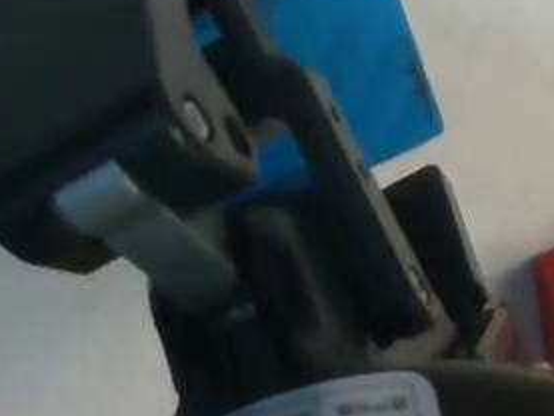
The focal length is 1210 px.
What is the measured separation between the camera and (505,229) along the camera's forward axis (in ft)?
1.128

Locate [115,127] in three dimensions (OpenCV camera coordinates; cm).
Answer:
(-1.8, -0.9, 13.2)

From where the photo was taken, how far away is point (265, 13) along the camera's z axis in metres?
0.219

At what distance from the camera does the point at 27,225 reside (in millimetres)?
137

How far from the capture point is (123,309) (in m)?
0.327

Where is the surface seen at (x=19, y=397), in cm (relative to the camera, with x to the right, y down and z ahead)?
(-7.3, 5.4, 33.8)

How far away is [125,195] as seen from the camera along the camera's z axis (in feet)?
0.439

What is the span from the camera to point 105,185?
0.133 meters

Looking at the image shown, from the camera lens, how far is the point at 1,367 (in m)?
0.329

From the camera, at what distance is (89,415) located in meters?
0.350

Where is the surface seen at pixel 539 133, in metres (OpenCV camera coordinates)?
(0.067, -0.019, 0.324)

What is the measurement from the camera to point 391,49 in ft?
0.756
